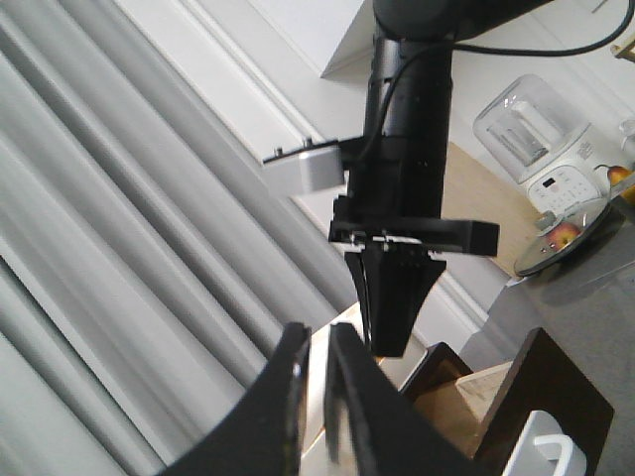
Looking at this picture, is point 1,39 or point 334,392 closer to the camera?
point 334,392

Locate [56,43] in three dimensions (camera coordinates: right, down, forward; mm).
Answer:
(-574, -384, 1083)

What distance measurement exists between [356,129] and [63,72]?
69.4cm

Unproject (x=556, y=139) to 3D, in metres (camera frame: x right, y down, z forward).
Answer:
(0.505, -0.168, 1.045)

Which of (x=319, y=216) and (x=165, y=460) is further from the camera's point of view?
(x=319, y=216)

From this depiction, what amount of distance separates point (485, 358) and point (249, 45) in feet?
3.049

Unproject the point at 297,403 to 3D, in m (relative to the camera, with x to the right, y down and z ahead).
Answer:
(-0.003, 0.030, 0.079)

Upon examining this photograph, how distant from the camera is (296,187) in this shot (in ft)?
0.897

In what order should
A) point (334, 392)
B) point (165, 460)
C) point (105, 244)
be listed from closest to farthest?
1. point (334, 392)
2. point (165, 460)
3. point (105, 244)

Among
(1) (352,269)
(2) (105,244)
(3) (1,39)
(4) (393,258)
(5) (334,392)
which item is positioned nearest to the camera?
(5) (334,392)

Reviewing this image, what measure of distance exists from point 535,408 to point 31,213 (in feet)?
2.993

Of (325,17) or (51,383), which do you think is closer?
(51,383)

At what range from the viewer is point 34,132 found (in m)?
0.978

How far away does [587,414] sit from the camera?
1.085 feet

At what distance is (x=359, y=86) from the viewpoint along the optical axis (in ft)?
4.387

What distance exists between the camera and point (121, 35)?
3.842ft

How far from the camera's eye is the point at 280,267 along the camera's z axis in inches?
43.08

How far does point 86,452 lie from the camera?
0.746 metres

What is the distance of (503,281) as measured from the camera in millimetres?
1230

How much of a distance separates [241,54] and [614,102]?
889 millimetres

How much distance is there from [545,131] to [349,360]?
1.092 metres

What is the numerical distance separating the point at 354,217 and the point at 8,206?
2.782ft

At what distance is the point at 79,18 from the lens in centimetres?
115.0
